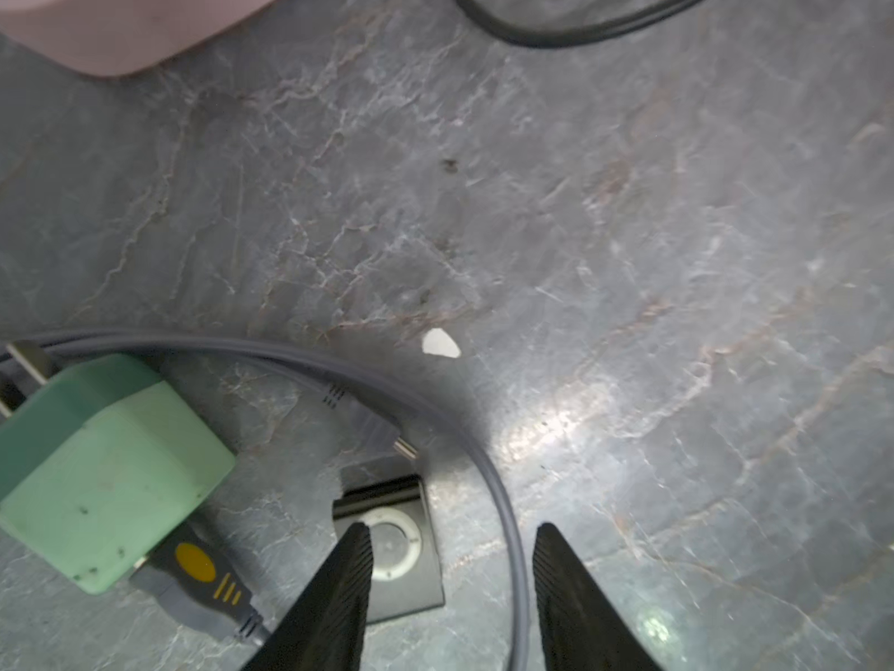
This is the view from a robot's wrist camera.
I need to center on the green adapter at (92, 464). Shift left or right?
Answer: left
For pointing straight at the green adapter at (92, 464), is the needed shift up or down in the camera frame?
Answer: up
